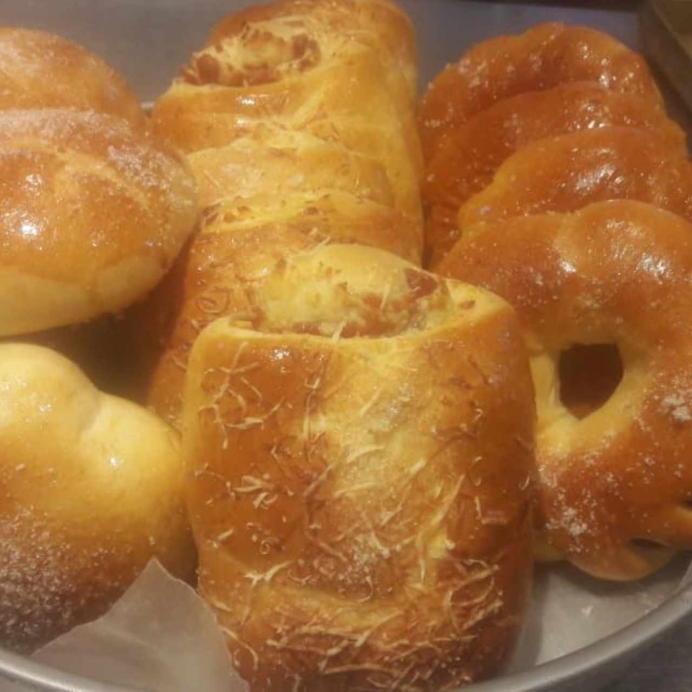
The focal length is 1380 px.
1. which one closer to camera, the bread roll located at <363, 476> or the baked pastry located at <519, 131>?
the bread roll
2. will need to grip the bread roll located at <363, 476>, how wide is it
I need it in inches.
around 3.1 inches
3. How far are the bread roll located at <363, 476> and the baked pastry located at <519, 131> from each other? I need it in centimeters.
around 15.1 centimeters
